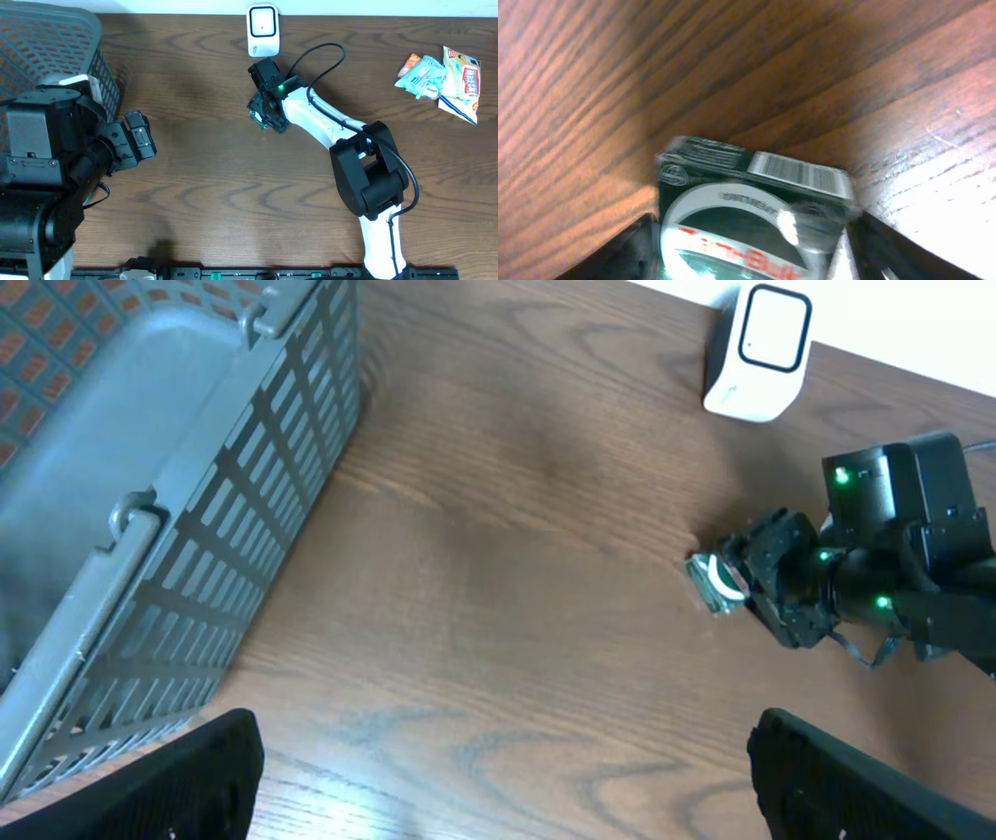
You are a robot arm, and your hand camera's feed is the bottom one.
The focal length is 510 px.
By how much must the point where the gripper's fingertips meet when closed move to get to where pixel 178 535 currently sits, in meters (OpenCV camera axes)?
(-0.156, -0.045, 0.149)

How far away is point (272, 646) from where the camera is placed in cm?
45.4

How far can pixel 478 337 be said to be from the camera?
56.8cm

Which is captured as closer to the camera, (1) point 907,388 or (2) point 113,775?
(2) point 113,775

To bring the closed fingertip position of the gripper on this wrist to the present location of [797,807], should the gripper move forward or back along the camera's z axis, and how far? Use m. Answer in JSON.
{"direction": "back", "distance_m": 0.017}

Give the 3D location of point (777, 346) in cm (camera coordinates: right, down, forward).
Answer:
(29.2, -22.6, 52.9)

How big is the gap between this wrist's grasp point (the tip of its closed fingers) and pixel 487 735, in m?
0.39

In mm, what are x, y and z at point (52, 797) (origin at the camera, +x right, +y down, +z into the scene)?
(-360, 191, 402)

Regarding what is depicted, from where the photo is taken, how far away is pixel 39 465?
1.493 feet

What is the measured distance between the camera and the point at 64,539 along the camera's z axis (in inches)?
17.50

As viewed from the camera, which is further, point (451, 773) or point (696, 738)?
point (696, 738)

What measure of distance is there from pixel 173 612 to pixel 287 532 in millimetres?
157

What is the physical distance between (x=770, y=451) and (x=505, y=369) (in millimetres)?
321

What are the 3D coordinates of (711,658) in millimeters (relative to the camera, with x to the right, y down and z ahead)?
(212, 100, 507)

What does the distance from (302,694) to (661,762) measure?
336 mm

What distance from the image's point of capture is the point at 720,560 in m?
0.47

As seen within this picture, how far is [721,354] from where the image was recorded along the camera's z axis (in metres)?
0.55

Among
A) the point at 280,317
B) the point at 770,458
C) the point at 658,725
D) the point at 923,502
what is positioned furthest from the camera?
the point at 770,458

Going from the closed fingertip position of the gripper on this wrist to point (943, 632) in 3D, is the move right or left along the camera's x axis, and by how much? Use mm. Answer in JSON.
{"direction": "right", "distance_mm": 239}

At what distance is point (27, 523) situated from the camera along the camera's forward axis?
1.453 ft

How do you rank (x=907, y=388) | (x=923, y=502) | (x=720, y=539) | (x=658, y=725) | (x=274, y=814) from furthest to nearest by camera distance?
(x=907, y=388)
(x=720, y=539)
(x=658, y=725)
(x=274, y=814)
(x=923, y=502)

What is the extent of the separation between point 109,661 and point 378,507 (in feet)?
0.95

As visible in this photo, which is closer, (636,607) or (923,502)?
(923,502)

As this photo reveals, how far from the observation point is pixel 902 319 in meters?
0.58

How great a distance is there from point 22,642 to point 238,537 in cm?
26.3

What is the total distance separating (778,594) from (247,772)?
1.394 ft

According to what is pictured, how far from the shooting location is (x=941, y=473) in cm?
29.8
